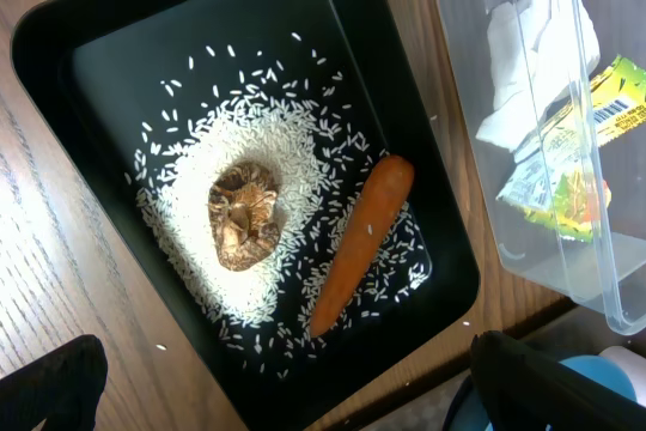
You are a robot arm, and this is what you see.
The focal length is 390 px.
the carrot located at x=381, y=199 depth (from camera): 252 mm
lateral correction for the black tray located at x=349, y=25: Right
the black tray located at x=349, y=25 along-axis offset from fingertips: 203 mm
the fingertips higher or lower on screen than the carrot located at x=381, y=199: Lower
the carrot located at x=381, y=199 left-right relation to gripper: Right
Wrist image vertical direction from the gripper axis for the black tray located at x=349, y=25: Up
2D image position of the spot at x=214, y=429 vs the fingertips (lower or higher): Lower
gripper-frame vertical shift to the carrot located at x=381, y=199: Down 29 mm
